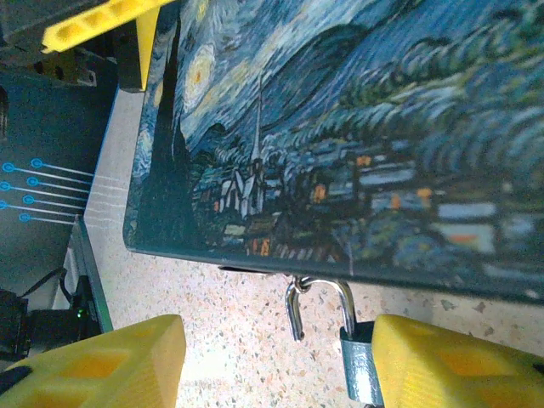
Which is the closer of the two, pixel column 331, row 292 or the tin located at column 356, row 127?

Looks like the tin located at column 356, row 127.

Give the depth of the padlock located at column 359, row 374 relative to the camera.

The depth is 0.102 metres.

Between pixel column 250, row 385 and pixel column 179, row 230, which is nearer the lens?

The nearer one is pixel column 179, row 230.

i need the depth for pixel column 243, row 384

It's about 0.184 metres away.

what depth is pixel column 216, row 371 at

The depth is 0.206 metres.

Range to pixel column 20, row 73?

Depth: 0.146 metres.

